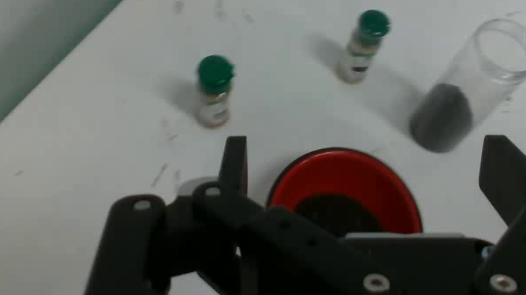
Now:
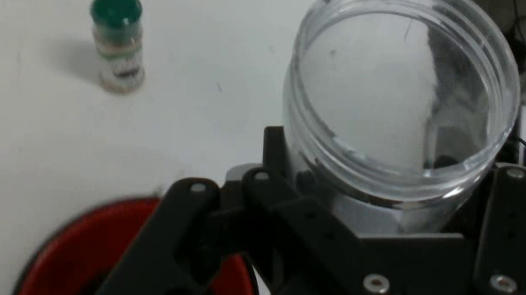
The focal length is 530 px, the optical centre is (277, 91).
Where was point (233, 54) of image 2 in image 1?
[432, 76]
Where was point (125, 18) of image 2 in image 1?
[376, 32]
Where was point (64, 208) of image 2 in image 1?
[298, 146]
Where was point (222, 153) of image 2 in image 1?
[409, 143]
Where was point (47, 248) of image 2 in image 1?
[300, 160]
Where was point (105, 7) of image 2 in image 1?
[367, 20]
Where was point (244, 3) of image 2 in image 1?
[448, 41]
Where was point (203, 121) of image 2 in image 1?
[400, 117]
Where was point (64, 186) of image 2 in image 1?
[301, 132]
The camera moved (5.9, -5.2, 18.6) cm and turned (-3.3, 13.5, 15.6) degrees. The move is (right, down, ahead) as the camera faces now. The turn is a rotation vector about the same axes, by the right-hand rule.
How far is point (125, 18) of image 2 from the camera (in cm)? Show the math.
Same point in image 1: (376, 32)
Lens distortion: small
Without the rotation = (376, 32) rotated by (3.3, -13.5, -15.6) degrees = (228, -6)
Shift in x = 228 − 125 = 103 px
Pixels from centre = 228 − 277 = -49 px
Depth = (focal length × move right − pixels from centre × move ahead) / shift = (530 × 5.9 − (-49) × 18.6) / 103 = (3127 − (-911.4)) / 103 = 4038.4 / 103 = 39.2 cm
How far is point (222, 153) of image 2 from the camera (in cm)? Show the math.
Same point in image 1: (409, 143)
Lens distortion: small
Without the rotation = (409, 143) rotated by (3.3, -13.5, -15.6) degrees = (287, 92)
Shift in x = 287 − 222 = 65 px
Pixels from centre = 287 − 277 = 10 px
Depth = (focal length × move right − pixels from centre × move ahead) / shift = (530 × 5.9 − 10 × 18.6) / 65 = (3127 − 186) / 65 = 2941 / 65 = 45.2 cm
